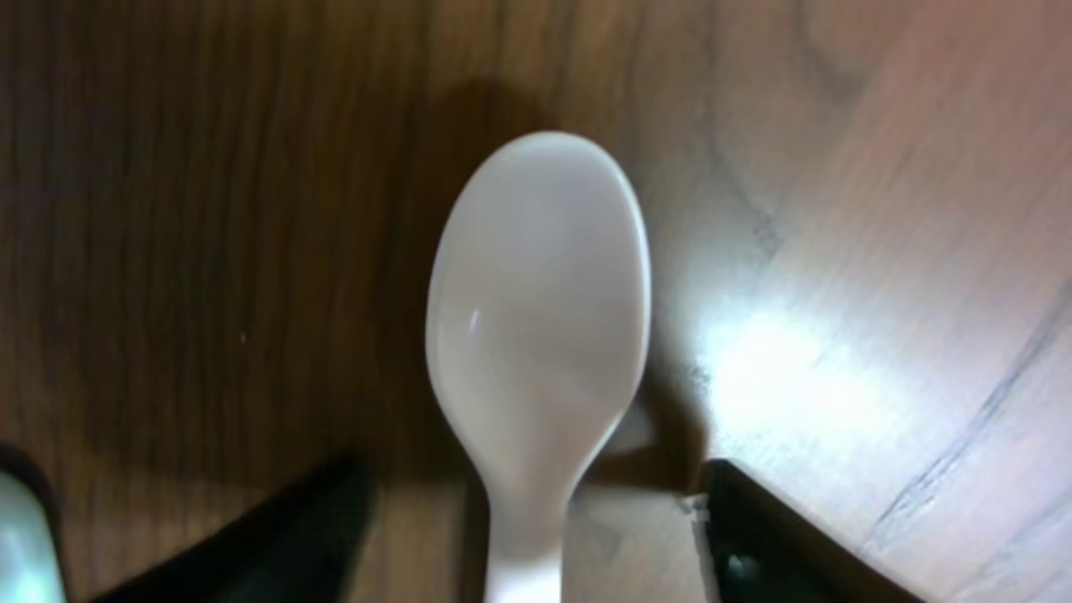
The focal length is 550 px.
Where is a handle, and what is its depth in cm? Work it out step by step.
Location: (523, 543)
Opposite edges: (490, 554), (562, 558)
Apparent size = sqrt((562 - 490)**2 + (558 - 554)**2) = 72 px
Physical size ~ 1.3 cm
Distance from the camera = focal length * physical size / apparent size = 550 * 1.3 / 72 = 9.9 cm
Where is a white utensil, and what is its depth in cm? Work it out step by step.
Location: (541, 273)
Opposite edges: (429, 367), (642, 367)
Apparent size = 642 - 429 = 213 px
Physical size ~ 3.4 cm
Distance from the camera = focal length * physical size / apparent size = 550 * 3.4 / 213 = 8.8 cm
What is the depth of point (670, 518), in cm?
10.0
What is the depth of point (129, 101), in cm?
7.3
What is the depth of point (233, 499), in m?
0.10
